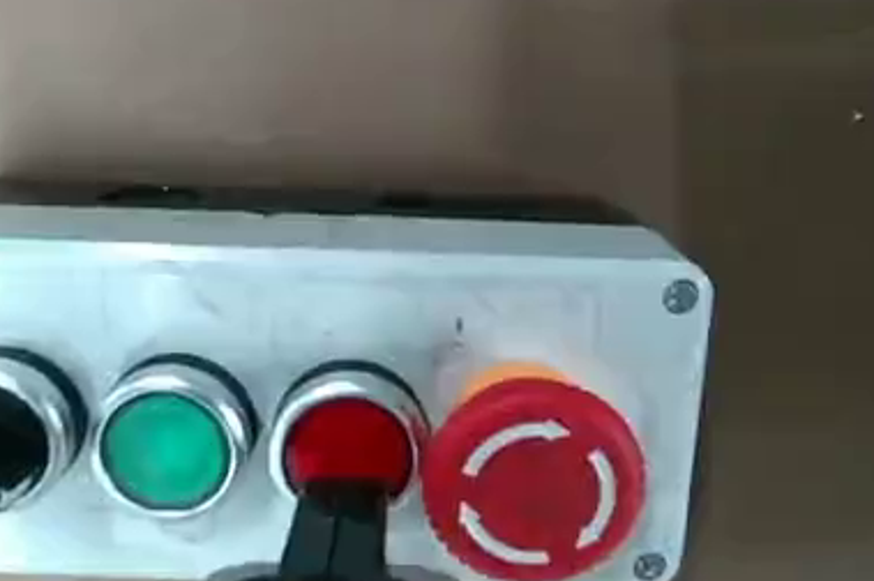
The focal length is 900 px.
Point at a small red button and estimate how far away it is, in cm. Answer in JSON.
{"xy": [347, 446], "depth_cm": 16.3}
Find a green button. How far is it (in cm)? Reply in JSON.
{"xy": [171, 446], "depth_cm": 16.3}
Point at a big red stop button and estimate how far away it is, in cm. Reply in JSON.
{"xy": [533, 476], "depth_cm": 15.4}
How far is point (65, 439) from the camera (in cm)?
16.4
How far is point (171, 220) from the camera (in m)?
0.185
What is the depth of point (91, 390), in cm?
17.1
